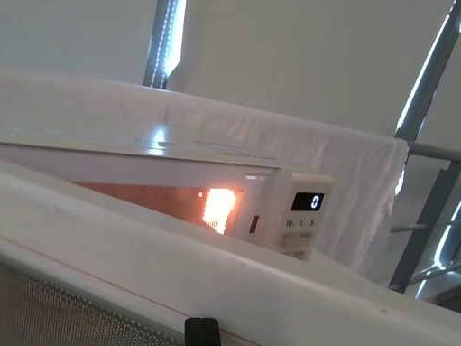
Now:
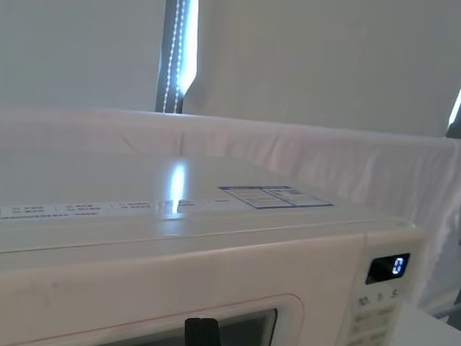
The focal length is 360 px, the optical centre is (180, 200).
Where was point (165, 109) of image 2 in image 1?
[152, 86]
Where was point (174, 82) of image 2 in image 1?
[162, 65]
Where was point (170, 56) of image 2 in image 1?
[160, 41]
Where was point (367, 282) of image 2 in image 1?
[292, 209]
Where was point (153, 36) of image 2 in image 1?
[146, 22]
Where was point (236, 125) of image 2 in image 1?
[211, 103]
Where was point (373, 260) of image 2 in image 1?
[297, 193]
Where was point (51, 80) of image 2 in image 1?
[54, 51]
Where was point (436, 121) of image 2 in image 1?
[385, 124]
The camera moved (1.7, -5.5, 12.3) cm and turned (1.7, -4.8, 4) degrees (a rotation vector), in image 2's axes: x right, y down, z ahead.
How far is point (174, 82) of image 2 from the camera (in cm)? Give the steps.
In image 1: (162, 65)
Lens distortion: small
Corrected for the turn = (162, 65) rotated by (-1.7, 4.8, -4) degrees = (183, 78)
Shift in x = 183 − 174 = 9 px, too small to triangulate
Depth ≈ 77.4 cm
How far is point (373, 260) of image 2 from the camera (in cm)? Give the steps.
In image 1: (297, 193)
Lens distortion: small
Corrected for the turn = (297, 193) rotated by (-1.7, 4.8, -4) degrees = (331, 194)
Shift in y = 194 − 260 = -66 px
Pixels from centre = 194 − 200 = -6 px
Depth = (focal length × move down − pixels from centre × move ahead) / shift = (360 × (-5.5) − (-6) × 12.3) / (-66) = (-1980 − (-73.8)) / (-66) = -1906.2 / (-66) = 28.9 cm
